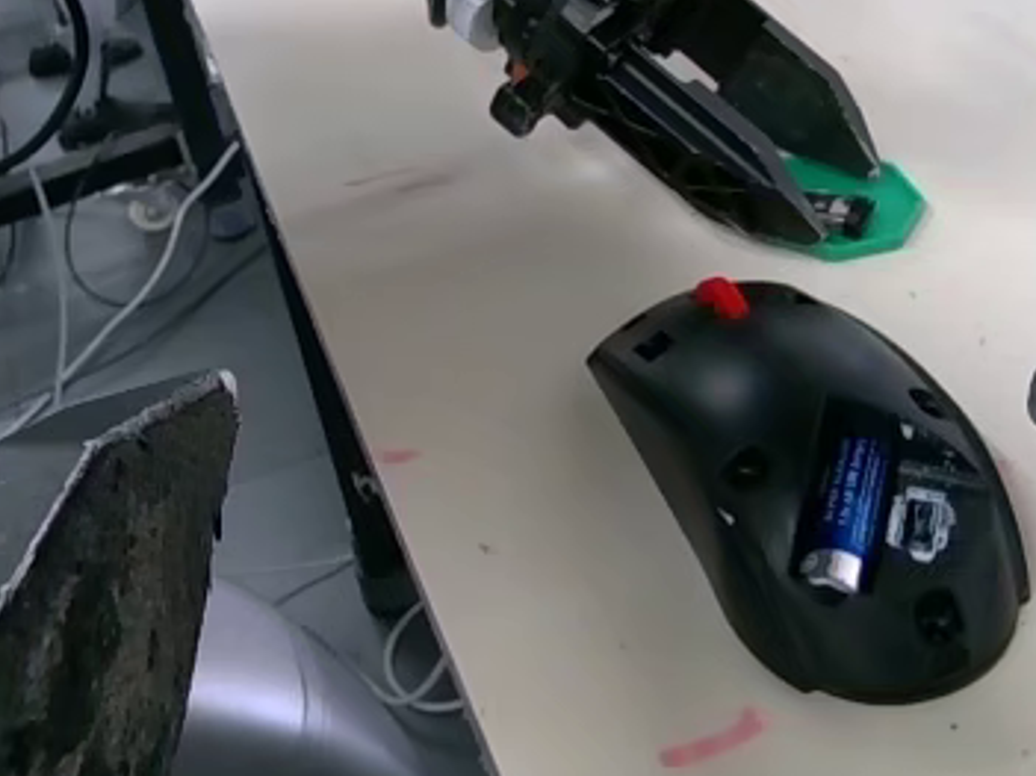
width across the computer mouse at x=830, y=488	6.0 centimetres
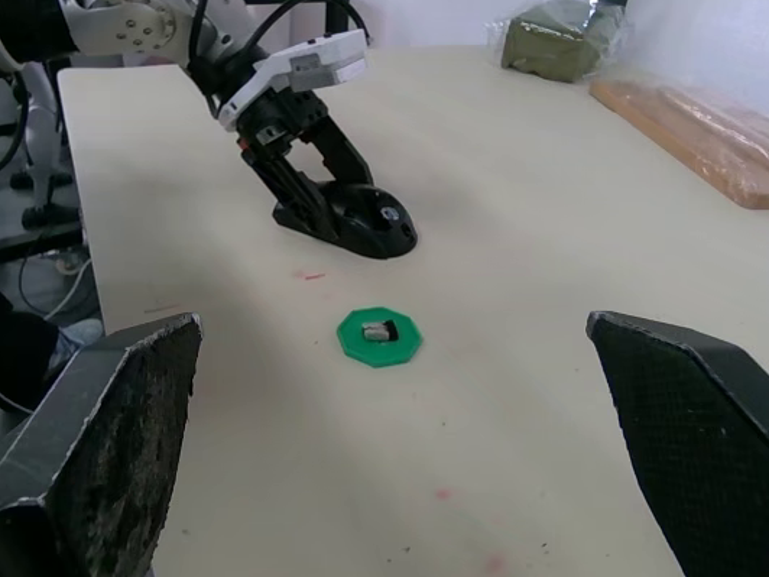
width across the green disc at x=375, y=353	4.6 centimetres
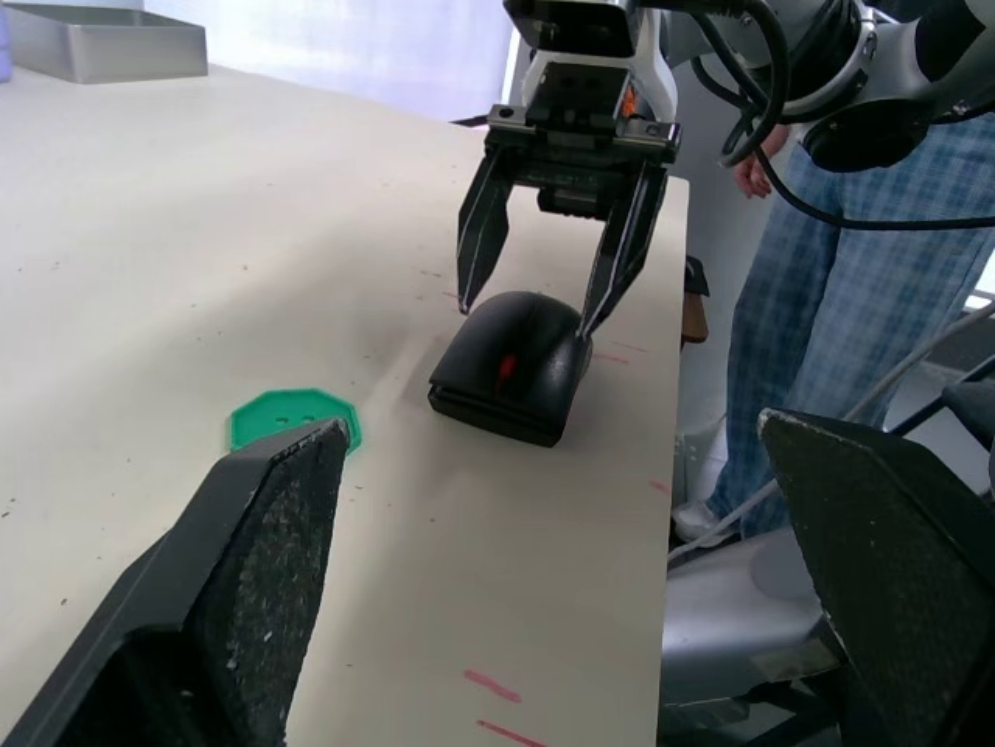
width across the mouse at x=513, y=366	5.7 centimetres
